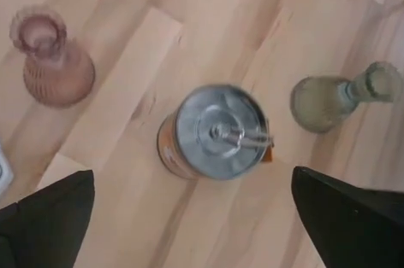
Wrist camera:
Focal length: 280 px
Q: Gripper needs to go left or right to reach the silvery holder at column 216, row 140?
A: right
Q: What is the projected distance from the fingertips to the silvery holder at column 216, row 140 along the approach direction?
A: around 10.3 cm
